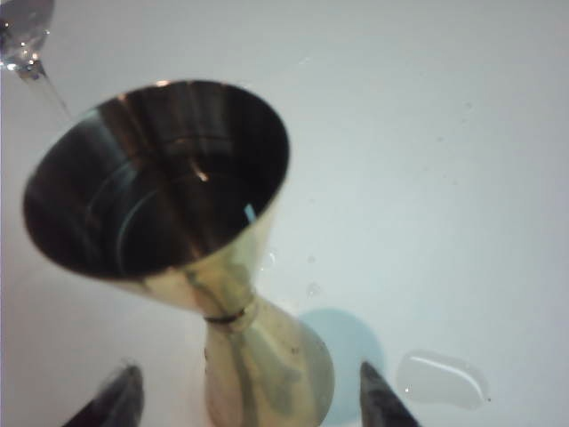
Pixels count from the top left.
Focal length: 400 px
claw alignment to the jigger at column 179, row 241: left 0.6 inches, up 1.2 inches
